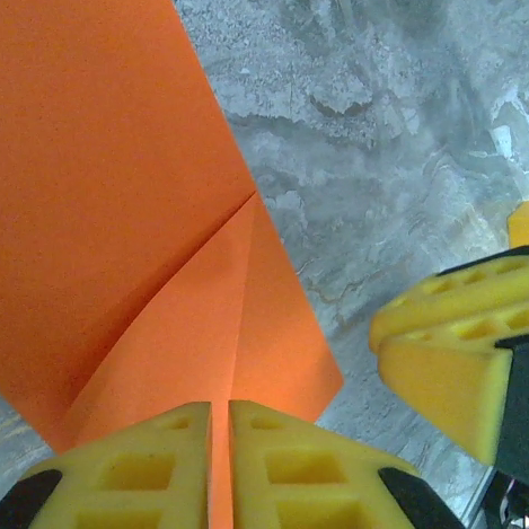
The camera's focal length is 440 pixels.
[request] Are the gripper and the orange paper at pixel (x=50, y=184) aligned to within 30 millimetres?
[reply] Nope.
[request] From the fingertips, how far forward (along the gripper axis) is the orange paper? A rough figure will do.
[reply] Approximately 37 millimetres.
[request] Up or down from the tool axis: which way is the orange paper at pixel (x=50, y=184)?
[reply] Up.
